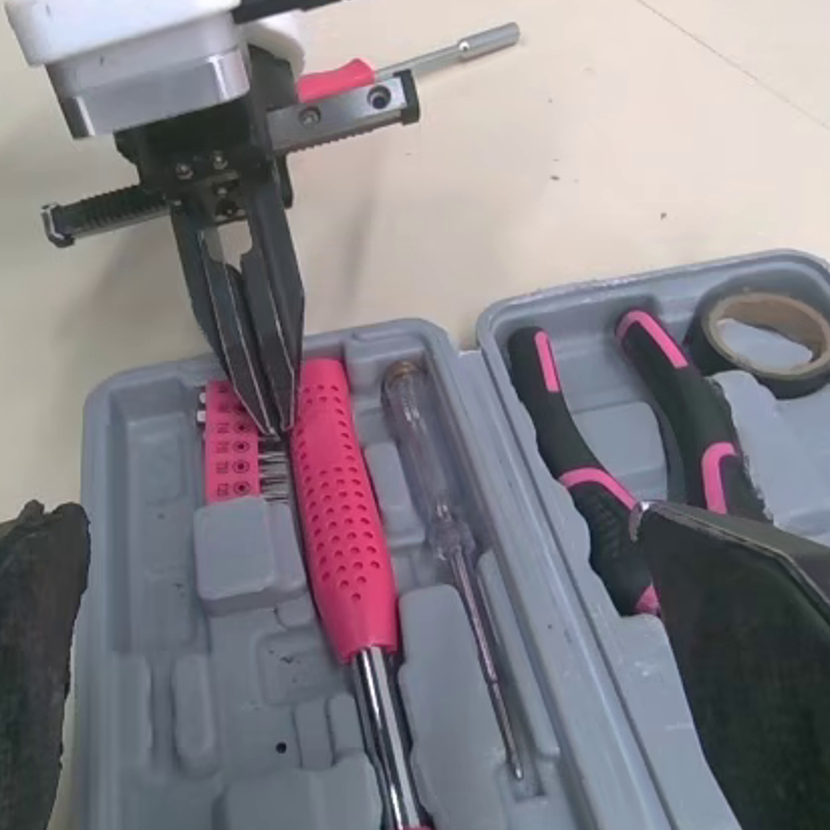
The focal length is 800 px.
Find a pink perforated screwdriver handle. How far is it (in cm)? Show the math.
Position in the image: (349, 559)
Endpoints: (300, 517), (375, 502)
Span in the image = sqrt((375 - 300)^2 + (517 - 502)^2) = 76 px
True span: about 2.1 cm
Depth = focal length * true span / span in the image = 800 * 2.1 / 76 = 22.1 cm
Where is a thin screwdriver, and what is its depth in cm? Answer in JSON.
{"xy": [407, 395], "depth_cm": 24.4}
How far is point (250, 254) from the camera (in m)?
0.23
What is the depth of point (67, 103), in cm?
15.5
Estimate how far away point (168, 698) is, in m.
0.20
